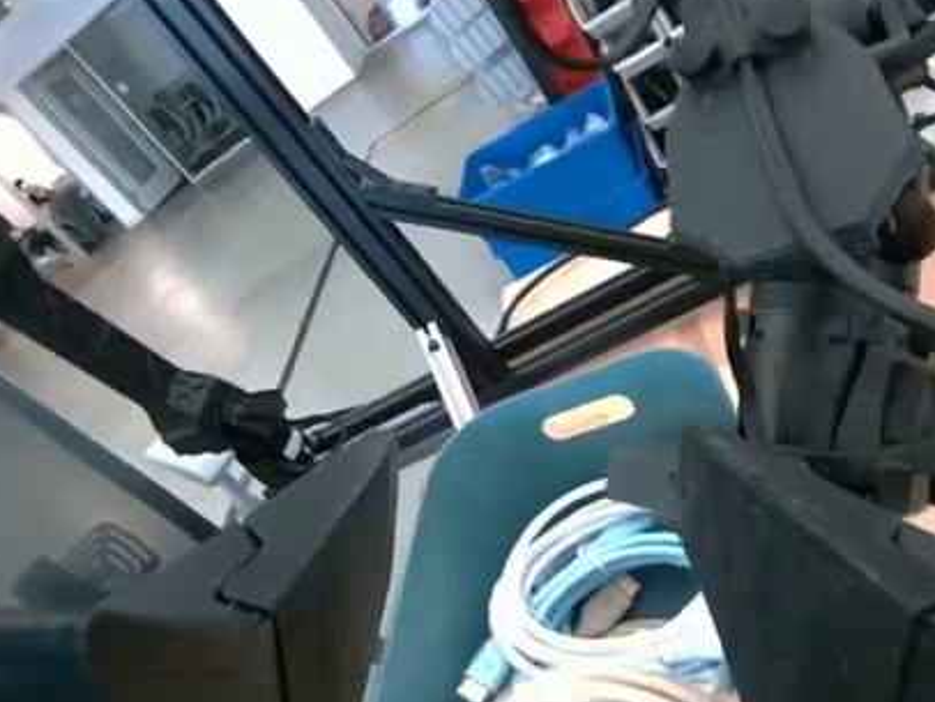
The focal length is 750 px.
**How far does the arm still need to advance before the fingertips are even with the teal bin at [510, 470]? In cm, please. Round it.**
About 31 cm along the axis.

